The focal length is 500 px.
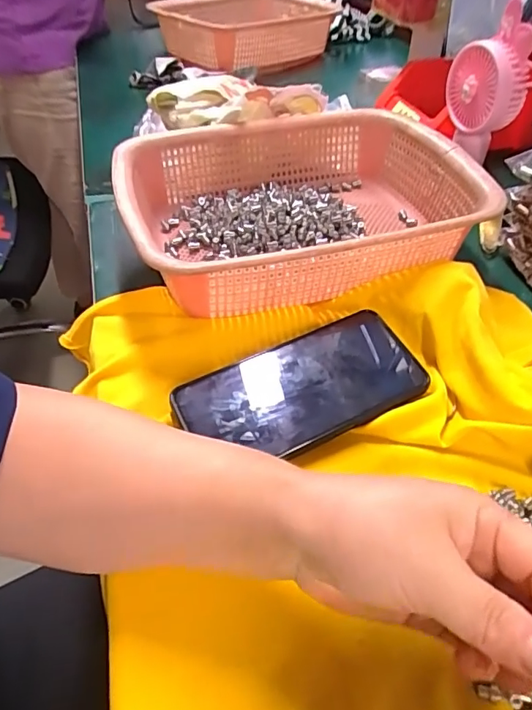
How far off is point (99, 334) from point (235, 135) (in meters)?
0.233

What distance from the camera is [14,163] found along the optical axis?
116.2 cm

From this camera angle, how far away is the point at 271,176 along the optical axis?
1.678 ft

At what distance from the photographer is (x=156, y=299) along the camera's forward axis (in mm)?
400

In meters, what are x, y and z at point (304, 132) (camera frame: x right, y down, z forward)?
(0.039, -0.225, 0.503)

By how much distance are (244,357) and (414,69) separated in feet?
1.535

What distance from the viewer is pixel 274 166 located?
0.505m

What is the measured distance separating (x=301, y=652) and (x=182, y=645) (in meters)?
0.057

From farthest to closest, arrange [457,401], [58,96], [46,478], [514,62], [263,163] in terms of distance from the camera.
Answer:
[58,96], [263,163], [514,62], [457,401], [46,478]

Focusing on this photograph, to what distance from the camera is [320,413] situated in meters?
0.320

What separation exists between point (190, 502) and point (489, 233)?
0.391 metres

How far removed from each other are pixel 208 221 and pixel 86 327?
0.151m

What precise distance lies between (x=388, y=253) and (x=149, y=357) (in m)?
0.193

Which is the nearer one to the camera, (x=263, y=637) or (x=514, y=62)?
(x=263, y=637)

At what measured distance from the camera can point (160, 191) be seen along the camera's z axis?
487mm

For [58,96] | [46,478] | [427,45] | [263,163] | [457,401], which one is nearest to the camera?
[46,478]

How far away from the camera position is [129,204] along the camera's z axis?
0.365m

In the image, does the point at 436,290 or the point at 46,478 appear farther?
the point at 436,290

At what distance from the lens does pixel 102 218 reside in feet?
1.660

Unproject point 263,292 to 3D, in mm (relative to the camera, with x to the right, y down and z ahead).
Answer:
(-2, -46, 367)

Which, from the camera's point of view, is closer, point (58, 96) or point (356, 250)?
point (356, 250)

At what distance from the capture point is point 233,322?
380 mm

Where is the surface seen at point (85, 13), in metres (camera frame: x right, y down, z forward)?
(-0.306, -0.577, 0.843)
